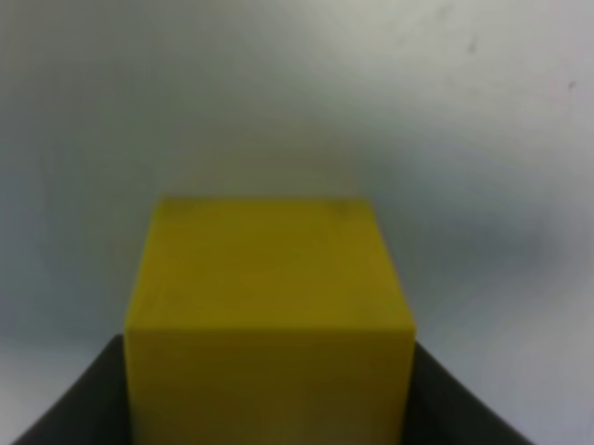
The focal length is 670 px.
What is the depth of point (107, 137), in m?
0.12
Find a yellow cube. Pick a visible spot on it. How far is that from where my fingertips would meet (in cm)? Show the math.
Where the fingertips would meet: at (265, 361), depth: about 12.4 cm
Yellow cube: at (267, 305), depth: about 9.9 cm
Ahead = object depth - fingertip depth = 9.9 - 12.4 = -2.5 cm
Right of the fingertips: about 0.0 cm
Down from the fingertips: about -1.4 cm
Total distance = sqrt(ahead^2 + right^2 + down^2) = sqrt((-2.5)^2 + 0.0^2 + (-1.4)^2) = 2.9 cm
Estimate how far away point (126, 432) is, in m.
0.10
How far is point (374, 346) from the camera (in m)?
0.10
